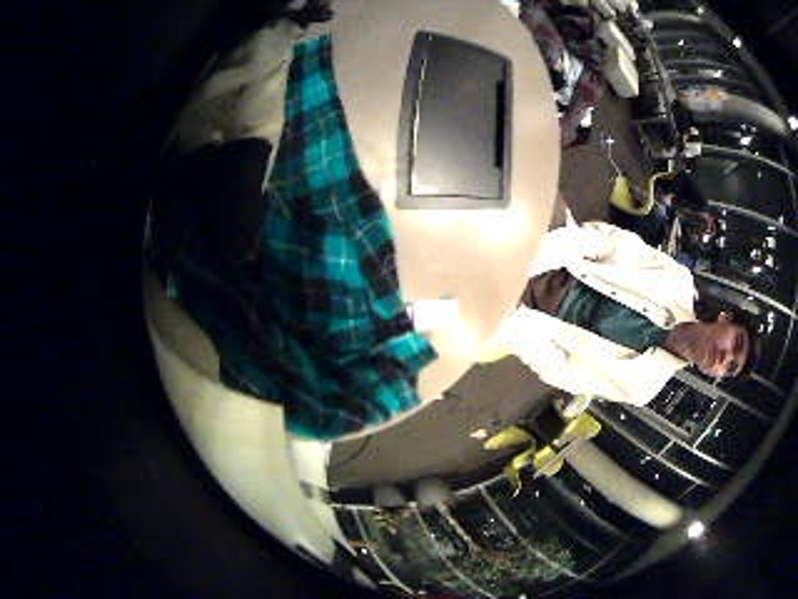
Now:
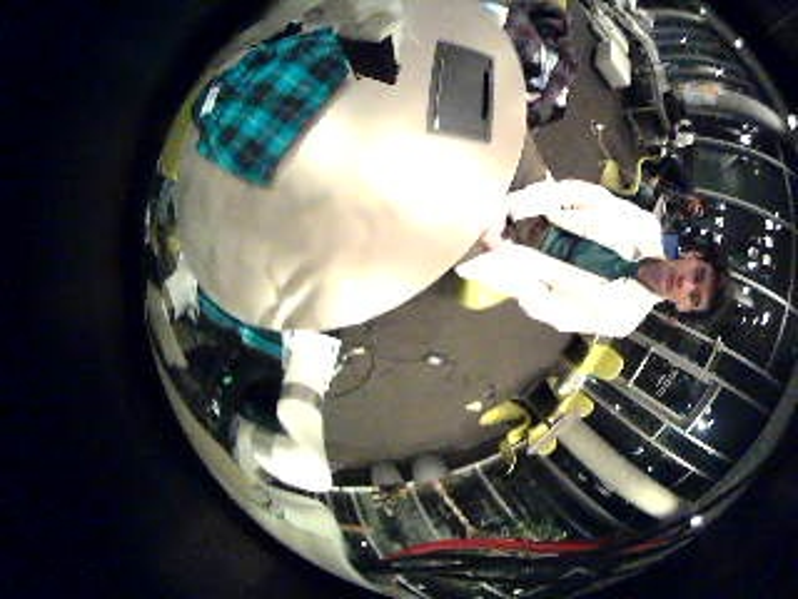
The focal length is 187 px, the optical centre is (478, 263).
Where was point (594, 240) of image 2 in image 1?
[621, 301]
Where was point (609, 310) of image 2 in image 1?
[632, 384]
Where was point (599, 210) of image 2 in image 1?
[627, 263]
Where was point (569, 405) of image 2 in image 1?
[576, 427]
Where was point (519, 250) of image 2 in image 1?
[534, 316]
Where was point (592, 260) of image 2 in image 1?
[618, 327]
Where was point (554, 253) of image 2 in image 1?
[574, 316]
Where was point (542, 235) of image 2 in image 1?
[561, 294]
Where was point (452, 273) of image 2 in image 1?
hidden
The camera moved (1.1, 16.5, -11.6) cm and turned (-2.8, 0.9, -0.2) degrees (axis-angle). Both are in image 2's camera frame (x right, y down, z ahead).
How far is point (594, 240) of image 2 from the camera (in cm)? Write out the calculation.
In image 1: (621, 301)
Lens distortion: too large to triangulate
Depth: about 57.2 cm
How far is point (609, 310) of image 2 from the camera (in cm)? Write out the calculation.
In image 1: (632, 384)
Lens distortion: too large to triangulate
Depth: about 49.0 cm
